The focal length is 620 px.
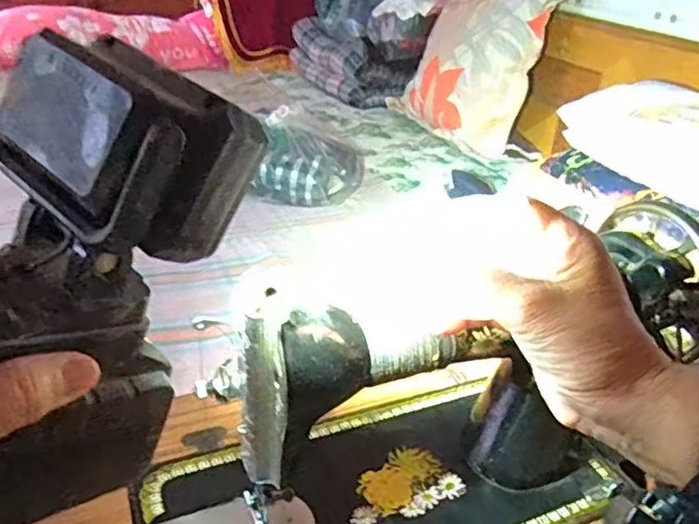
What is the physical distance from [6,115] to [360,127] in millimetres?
1553

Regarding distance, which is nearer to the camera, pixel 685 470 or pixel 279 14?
pixel 685 470

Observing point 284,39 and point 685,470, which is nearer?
point 685,470

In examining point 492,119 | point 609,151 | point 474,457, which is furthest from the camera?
point 492,119

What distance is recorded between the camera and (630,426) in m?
0.274

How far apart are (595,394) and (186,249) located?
191 mm

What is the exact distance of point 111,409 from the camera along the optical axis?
27.1 cm

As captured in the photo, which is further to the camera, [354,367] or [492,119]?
[492,119]

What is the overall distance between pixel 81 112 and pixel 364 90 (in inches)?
70.58

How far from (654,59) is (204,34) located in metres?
1.541

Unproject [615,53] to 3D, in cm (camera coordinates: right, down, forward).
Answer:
(59.5, -46.4, 134.5)

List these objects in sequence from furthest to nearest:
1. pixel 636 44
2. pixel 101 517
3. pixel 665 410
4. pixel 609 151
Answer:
pixel 636 44 > pixel 609 151 > pixel 101 517 > pixel 665 410

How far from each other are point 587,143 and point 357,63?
944 mm

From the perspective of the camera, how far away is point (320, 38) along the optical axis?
216.1 cm

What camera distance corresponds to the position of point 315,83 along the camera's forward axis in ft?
6.862

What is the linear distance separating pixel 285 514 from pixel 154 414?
200 millimetres

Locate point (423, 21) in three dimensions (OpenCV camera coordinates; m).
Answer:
(0.219, -0.695, 1.800)

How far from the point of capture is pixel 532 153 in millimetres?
1626

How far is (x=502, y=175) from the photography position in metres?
1.467

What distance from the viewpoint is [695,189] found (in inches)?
37.01

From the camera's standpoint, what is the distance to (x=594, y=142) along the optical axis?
1.120 m

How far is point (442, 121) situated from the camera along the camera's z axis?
171.3cm

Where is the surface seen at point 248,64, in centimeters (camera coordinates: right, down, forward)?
(-34.5, -68.9, 222.7)
